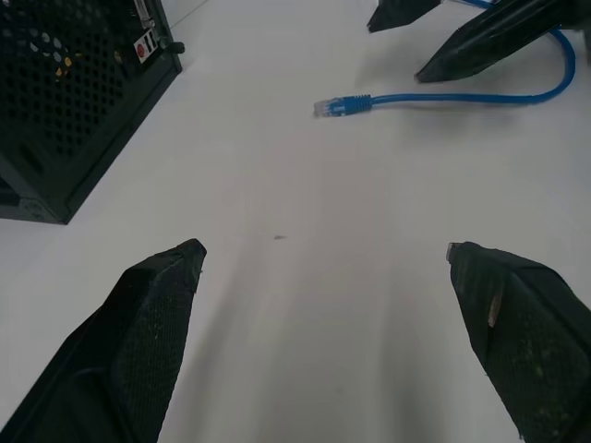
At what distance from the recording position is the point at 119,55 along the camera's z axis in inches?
9.94

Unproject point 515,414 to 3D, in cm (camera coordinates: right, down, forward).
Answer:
(4.4, 3.8, 7.2)

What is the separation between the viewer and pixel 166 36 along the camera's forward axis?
30.5 cm

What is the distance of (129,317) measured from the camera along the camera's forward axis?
2.53 inches

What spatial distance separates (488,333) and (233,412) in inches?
4.13

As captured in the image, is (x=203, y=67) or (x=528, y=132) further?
(x=203, y=67)

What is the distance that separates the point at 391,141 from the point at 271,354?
15.3 cm

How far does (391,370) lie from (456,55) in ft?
0.494

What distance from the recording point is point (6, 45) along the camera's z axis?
0.569ft

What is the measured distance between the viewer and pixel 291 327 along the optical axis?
0.164 meters

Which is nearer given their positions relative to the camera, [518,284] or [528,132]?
[518,284]

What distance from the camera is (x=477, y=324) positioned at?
0.086 m

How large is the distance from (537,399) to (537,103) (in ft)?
0.787

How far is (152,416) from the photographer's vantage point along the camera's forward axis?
0.226 feet

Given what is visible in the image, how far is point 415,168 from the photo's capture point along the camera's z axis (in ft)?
0.717

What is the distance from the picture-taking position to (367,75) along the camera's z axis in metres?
0.286

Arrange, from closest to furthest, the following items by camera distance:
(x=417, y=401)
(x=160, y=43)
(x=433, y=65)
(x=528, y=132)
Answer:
(x=417, y=401), (x=433, y=65), (x=528, y=132), (x=160, y=43)

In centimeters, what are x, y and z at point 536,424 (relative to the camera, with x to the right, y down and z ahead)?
(4.4, 3.7, 6.6)

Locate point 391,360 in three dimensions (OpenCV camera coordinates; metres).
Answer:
(0.039, 0.056, 0.150)

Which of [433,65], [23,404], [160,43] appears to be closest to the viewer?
[23,404]

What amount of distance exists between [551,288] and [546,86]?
0.249m

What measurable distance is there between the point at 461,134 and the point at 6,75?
25.4cm

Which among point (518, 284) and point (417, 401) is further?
point (417, 401)
